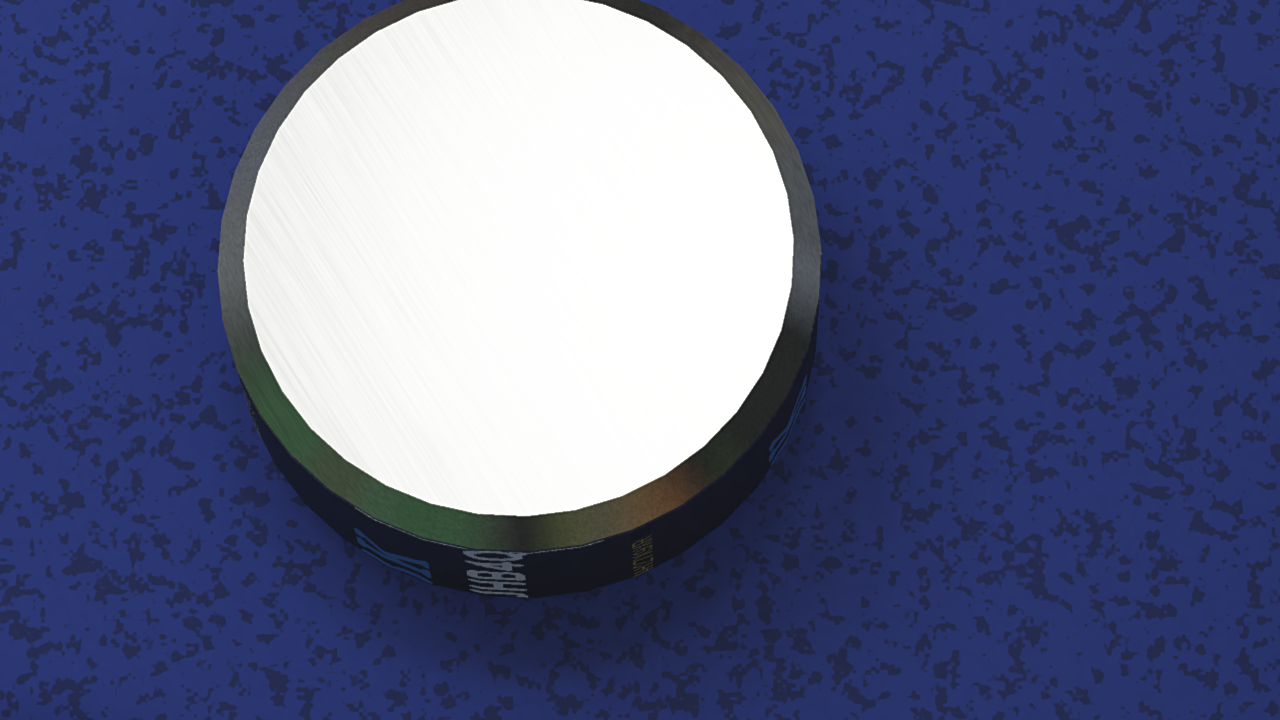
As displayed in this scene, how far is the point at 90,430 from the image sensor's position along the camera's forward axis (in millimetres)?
731

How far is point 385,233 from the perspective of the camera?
70.2cm

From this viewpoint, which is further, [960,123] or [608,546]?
[960,123]

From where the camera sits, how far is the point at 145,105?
746 millimetres

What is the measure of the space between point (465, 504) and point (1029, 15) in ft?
0.403

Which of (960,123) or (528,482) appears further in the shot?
(960,123)

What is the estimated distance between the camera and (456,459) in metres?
0.693

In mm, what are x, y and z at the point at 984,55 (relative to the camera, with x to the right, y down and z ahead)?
(51, -45, 746)

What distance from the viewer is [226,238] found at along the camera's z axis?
70.6 cm

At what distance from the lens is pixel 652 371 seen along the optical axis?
69.6 cm

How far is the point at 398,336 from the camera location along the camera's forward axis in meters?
0.698

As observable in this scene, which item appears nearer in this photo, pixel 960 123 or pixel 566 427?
pixel 566 427

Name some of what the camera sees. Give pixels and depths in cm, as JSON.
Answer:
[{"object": "can", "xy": [522, 289], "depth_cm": 70.0}]

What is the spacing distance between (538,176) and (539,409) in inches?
1.34

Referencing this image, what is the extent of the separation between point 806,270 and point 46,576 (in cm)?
12.0

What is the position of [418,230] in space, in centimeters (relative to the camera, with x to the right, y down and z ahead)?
(-3.1, -1.8, 70.2)

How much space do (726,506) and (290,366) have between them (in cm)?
6.6

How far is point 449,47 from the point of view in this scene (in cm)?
71.0
